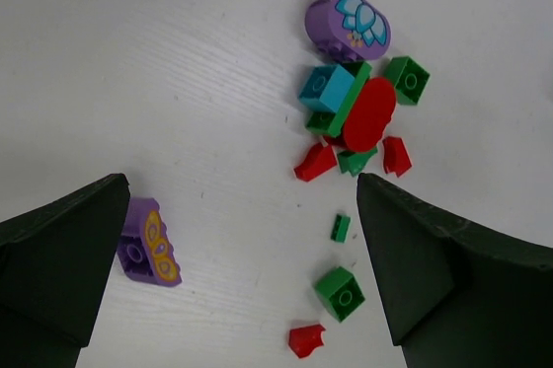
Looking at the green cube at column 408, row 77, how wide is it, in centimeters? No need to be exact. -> approximately 4 centimeters
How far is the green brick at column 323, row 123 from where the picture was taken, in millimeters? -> approximately 301 millimeters
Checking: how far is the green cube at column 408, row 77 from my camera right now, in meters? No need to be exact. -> approximately 0.34 meters
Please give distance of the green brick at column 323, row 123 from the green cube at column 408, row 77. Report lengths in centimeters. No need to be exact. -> approximately 10 centimeters
